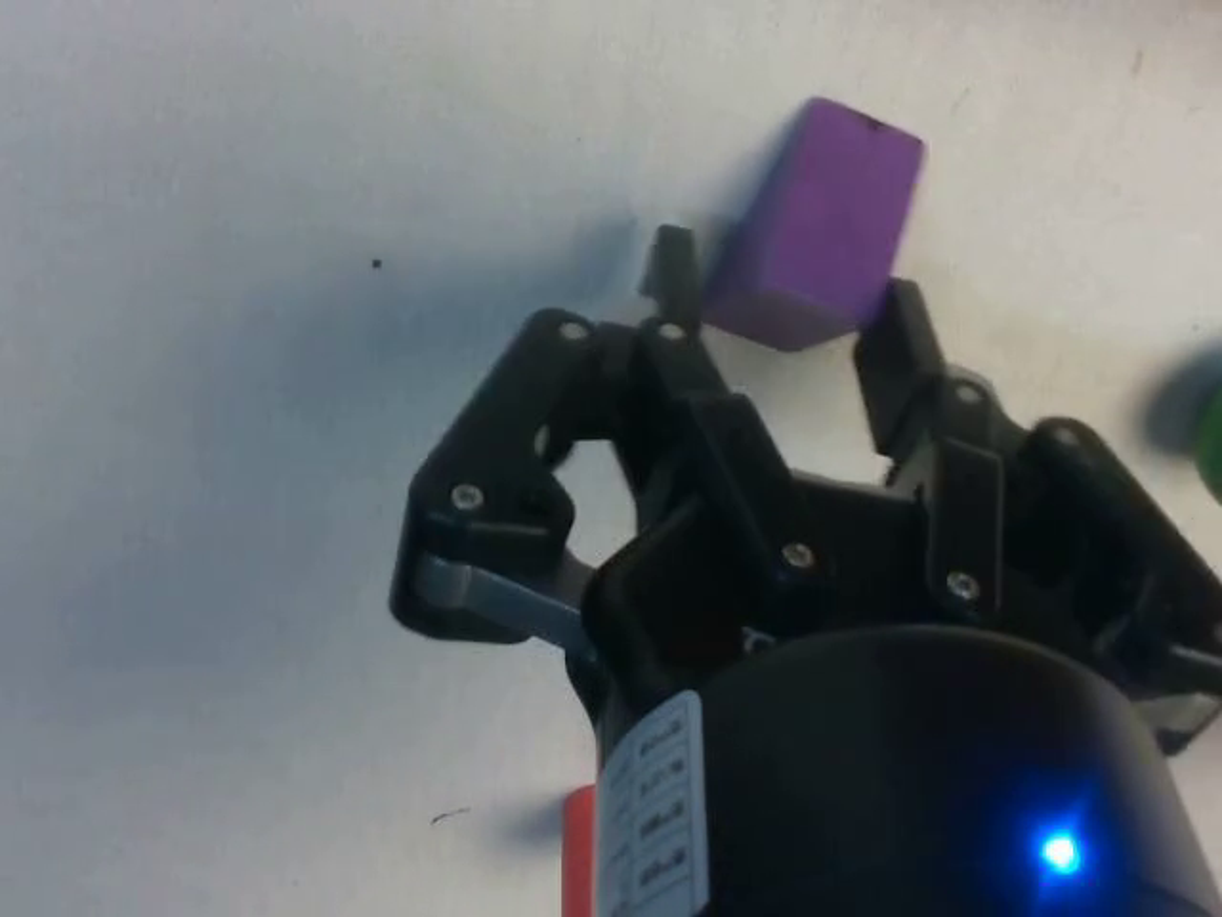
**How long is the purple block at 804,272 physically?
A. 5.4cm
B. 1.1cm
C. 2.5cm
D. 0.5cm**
A. 5.4cm

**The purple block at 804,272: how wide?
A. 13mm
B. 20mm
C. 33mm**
C. 33mm

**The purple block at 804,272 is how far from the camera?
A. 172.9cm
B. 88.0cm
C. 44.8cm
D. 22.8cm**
D. 22.8cm

